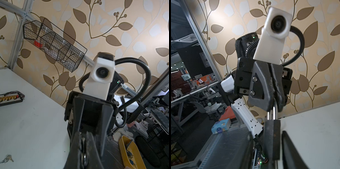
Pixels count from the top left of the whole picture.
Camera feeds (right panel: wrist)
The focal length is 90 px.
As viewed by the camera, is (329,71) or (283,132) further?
(329,71)

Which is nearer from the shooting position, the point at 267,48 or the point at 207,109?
the point at 267,48

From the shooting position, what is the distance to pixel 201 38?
691 millimetres

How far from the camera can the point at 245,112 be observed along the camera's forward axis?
486mm

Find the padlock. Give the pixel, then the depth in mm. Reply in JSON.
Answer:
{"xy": [272, 139], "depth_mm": 77}

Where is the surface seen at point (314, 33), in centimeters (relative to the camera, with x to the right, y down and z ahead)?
(38.5, -31.4, 56.7)

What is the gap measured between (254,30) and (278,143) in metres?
0.671

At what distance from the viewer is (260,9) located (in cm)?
58.3

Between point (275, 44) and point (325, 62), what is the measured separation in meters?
0.657

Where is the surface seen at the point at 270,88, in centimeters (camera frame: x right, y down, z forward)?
(1.6, 0.4, 10.1)

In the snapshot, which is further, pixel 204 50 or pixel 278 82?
pixel 204 50

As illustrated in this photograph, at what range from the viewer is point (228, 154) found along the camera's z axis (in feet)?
2.100

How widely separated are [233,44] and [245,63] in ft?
1.921

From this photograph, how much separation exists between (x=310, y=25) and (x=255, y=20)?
0.352m

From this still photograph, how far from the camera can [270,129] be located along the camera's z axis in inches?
3.23

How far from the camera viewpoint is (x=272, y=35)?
0.142 m

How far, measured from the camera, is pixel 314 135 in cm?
49.0

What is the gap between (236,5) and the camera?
1.965 feet
